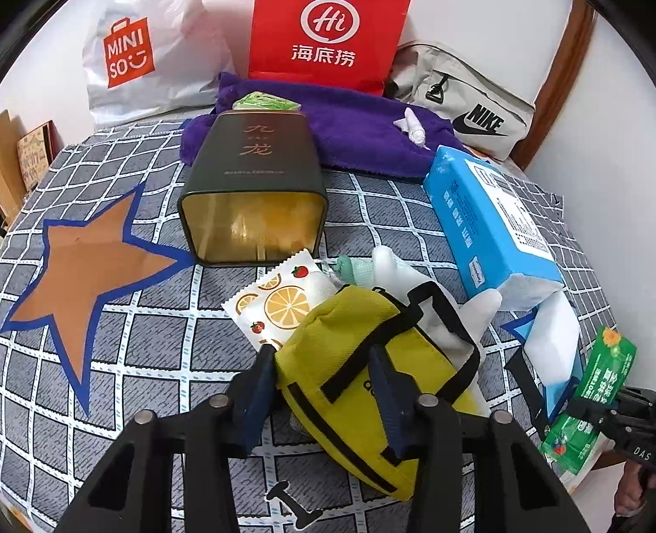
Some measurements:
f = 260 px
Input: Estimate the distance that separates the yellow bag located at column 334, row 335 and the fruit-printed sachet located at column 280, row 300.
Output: Roughly 5.0 cm.
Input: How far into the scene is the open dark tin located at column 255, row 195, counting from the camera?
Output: Roughly 12.0 cm.
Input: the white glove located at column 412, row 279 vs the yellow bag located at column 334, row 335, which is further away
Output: The white glove.
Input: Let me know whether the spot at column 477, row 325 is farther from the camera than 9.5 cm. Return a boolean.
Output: True
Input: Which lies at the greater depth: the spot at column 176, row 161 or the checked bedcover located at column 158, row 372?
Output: The spot at column 176, row 161.
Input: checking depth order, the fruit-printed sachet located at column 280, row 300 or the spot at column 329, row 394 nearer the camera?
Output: The spot at column 329, row 394.
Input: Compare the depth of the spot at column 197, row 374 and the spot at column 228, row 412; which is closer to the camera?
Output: The spot at column 228, row 412.
